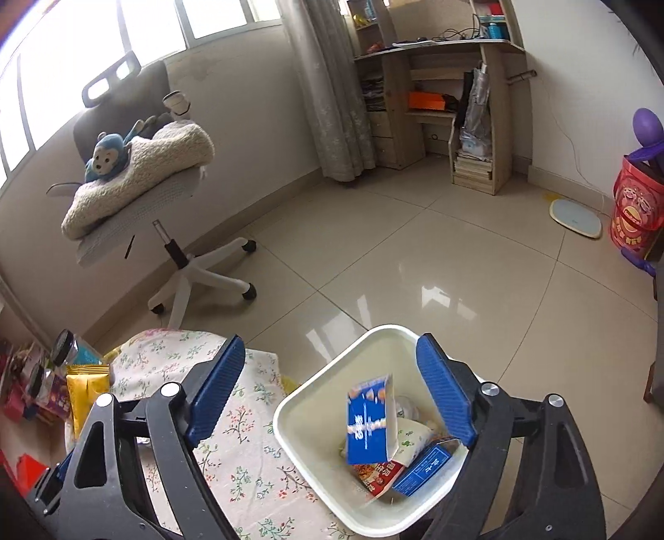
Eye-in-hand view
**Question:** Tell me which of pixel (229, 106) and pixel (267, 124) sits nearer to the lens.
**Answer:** pixel (229, 106)

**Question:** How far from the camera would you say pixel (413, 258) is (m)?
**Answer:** roughly 0.822m

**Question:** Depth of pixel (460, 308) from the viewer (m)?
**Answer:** roughly 0.629m

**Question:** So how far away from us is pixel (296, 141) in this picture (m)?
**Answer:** roughly 1.339m

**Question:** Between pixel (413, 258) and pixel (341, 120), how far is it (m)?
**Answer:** roughly 0.805m

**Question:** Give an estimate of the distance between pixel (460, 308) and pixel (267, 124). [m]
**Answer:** roughly 1.274m

